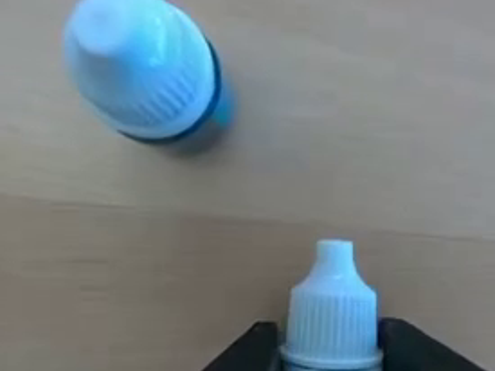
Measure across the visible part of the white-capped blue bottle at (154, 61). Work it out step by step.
Real size ≈ 1.6 cm
Edge pixels: (102, 114), (195, 21)
Apparent size = √((195 - 102)² + (114 - 21)²) = 132 px
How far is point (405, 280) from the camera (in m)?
0.101
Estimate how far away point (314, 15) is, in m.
0.099
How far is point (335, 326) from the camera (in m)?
0.093
